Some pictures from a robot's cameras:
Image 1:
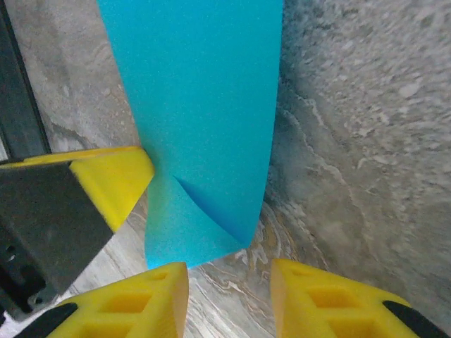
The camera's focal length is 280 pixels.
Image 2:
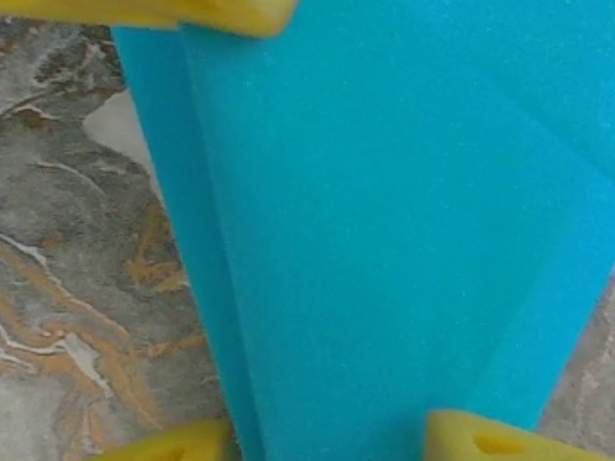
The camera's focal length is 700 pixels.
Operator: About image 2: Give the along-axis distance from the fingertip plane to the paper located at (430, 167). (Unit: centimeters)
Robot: 2.2 centimetres
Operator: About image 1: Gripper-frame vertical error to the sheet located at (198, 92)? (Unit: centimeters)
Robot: 5.3 centimetres up
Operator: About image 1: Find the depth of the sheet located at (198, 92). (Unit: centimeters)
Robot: 10.7 centimetres
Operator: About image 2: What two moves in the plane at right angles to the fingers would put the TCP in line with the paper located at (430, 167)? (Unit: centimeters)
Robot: 1.4 centimetres right, then 3.2 centimetres up
